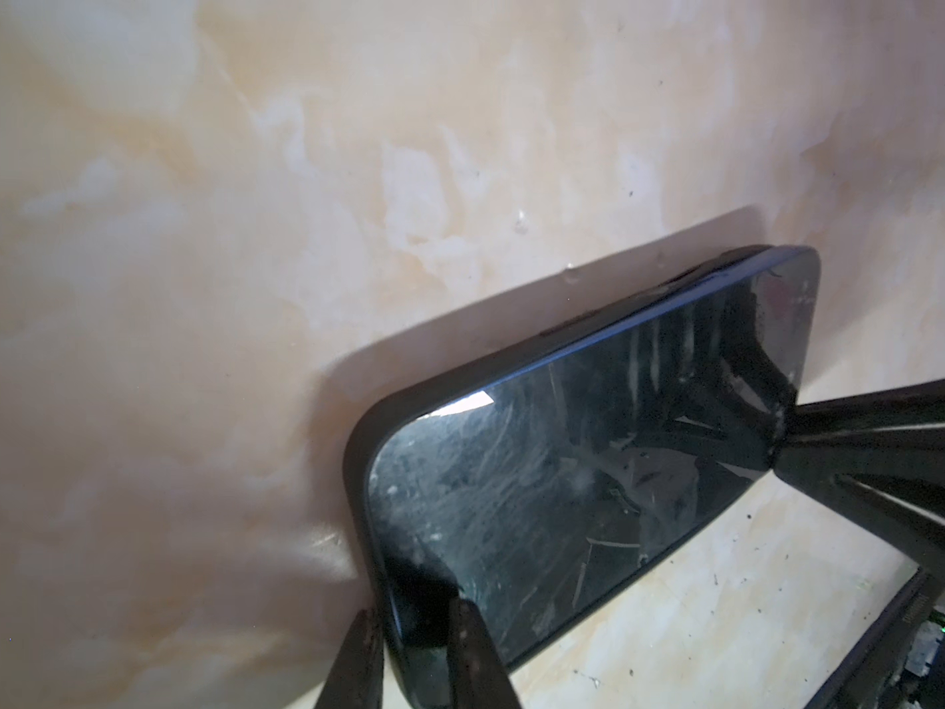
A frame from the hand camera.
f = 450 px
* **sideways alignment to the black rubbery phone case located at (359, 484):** 0.9cm to the left
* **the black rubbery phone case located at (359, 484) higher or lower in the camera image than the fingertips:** higher
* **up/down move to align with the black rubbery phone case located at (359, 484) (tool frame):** 3.7cm up
